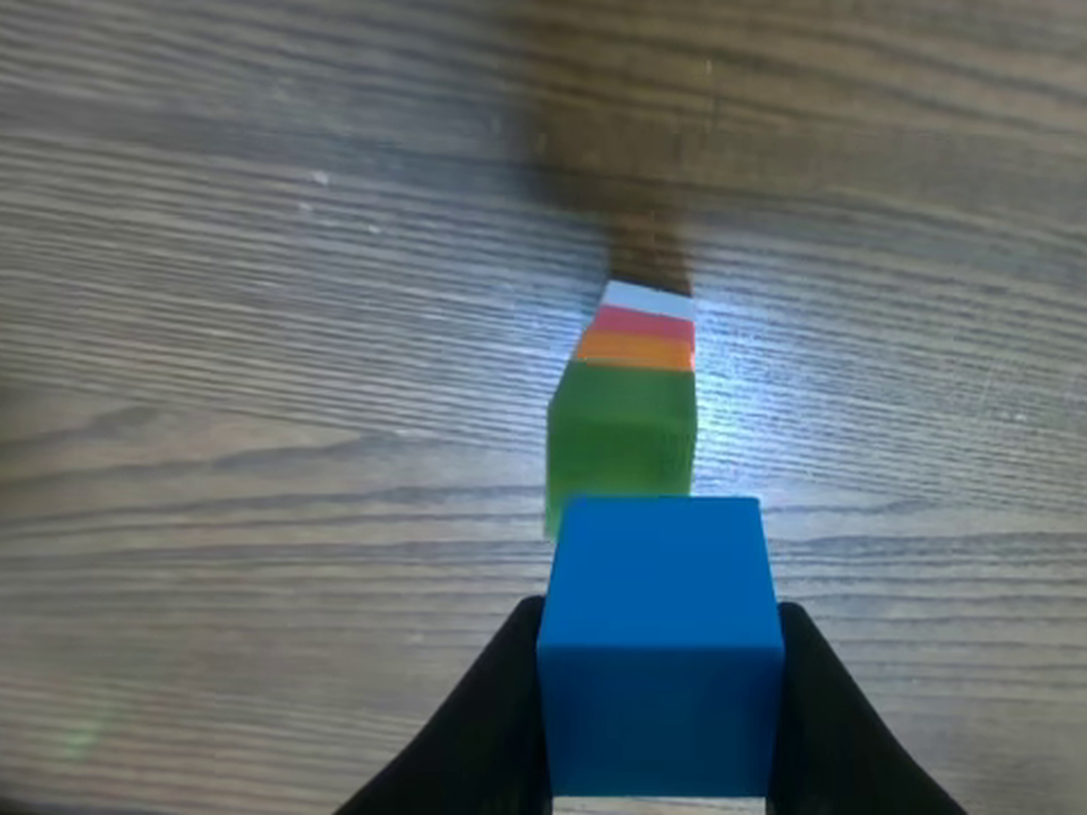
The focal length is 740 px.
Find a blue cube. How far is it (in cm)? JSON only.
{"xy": [662, 646], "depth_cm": 8.2}
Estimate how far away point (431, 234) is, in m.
0.217
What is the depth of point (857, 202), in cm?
21.1
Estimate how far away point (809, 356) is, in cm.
22.9
